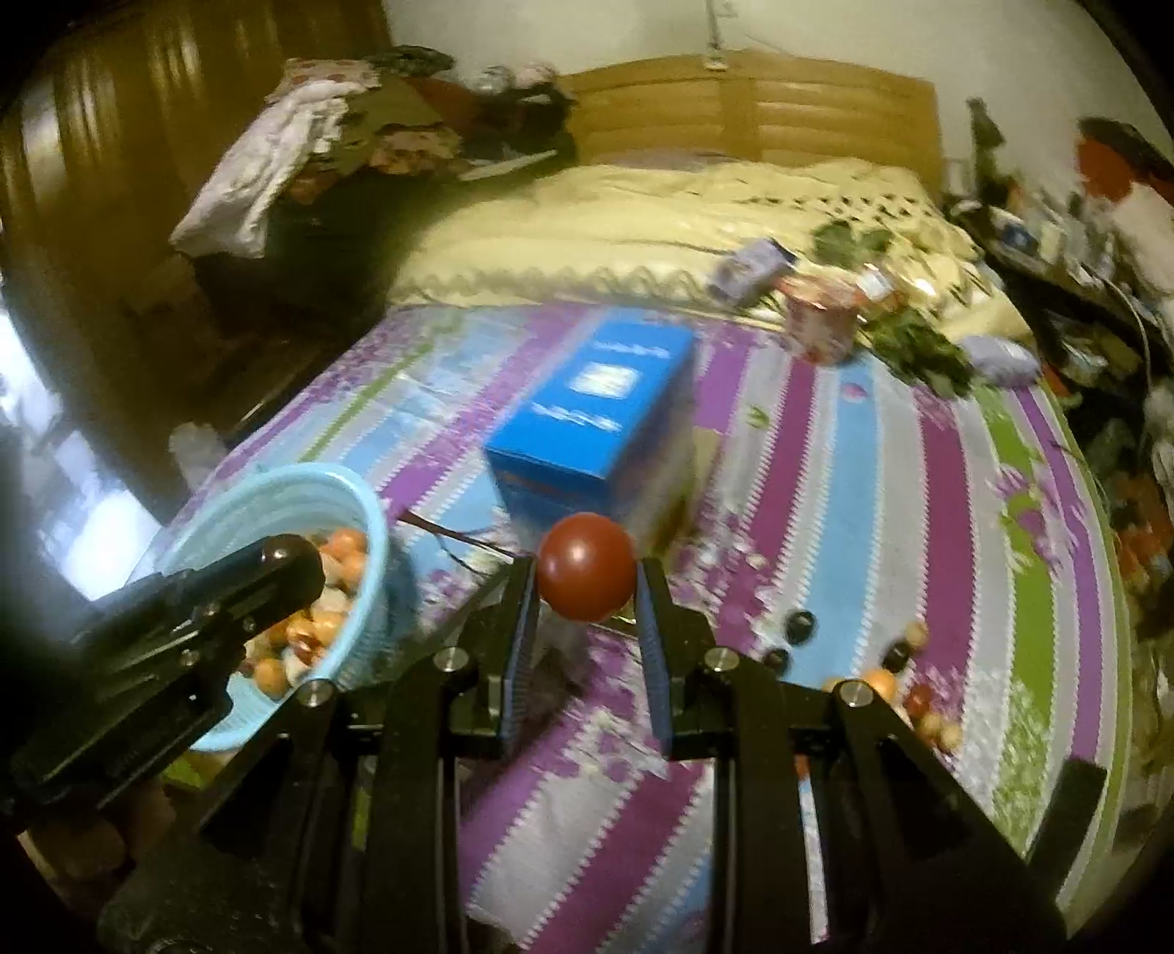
1. If both were the same real size, which would look bigger in the photo: the red fruit near (584,577) or the pink cup?
the red fruit
2. If the pink cup and the red fruit near (584,577) swapped places, would the pink cup end up farther left in the picture?
yes
3. If a crop box centered on the red fruit near (584,577) were slid until it was centered on the pink cup, would it slide left or right?
right
4. In a camera coordinate system whose z axis points into the scene, would the red fruit near (584,577) sit at a higher z than the pink cup?
no
